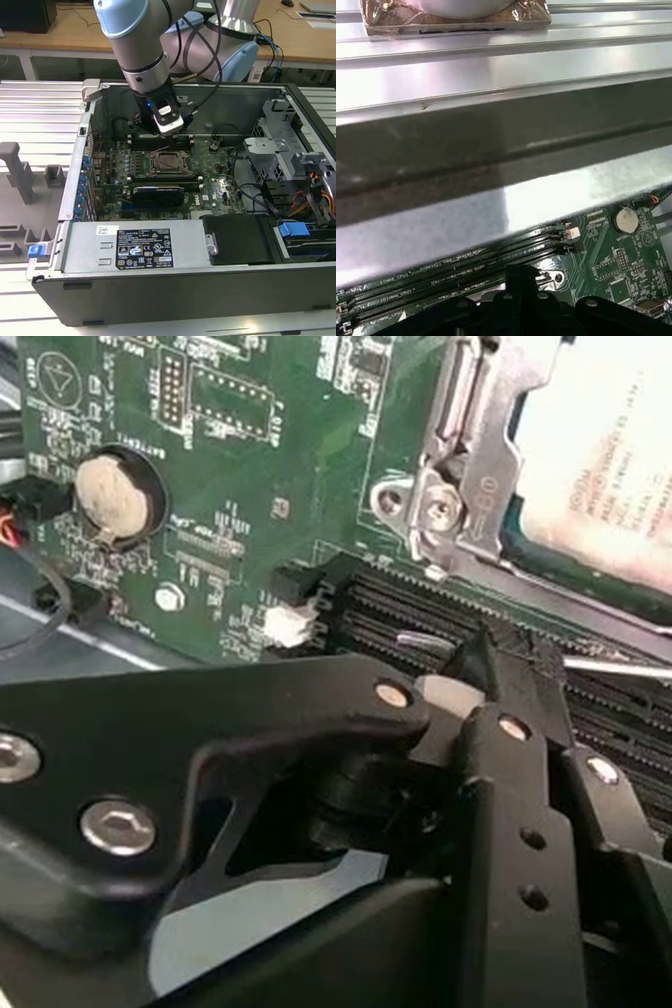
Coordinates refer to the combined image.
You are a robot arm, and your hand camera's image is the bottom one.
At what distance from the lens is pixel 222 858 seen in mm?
97

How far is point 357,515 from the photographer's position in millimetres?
181

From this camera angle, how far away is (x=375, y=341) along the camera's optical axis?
16.1 centimetres

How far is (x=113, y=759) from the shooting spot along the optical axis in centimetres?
7.9

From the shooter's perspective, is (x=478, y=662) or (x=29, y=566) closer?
(x=478, y=662)

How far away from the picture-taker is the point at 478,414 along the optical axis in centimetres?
15.2

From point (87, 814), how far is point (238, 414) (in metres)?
0.13

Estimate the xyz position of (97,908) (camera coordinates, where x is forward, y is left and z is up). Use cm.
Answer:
(6.7, 1.9, -1.9)

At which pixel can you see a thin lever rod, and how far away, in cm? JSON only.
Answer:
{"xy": [637, 669], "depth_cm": 16.4}

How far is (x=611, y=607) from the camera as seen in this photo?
160 millimetres

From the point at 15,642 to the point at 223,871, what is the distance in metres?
0.13

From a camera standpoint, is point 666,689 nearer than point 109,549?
Yes

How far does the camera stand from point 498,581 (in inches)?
6.64

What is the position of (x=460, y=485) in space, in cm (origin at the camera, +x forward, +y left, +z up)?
(16.2, -2.5, 3.7)

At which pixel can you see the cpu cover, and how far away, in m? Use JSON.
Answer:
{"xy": [476, 414], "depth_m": 0.152}

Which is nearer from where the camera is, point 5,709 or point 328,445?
point 5,709

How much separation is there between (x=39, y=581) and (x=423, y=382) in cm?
13.2

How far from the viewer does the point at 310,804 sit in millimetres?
107

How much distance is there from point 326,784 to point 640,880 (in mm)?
41
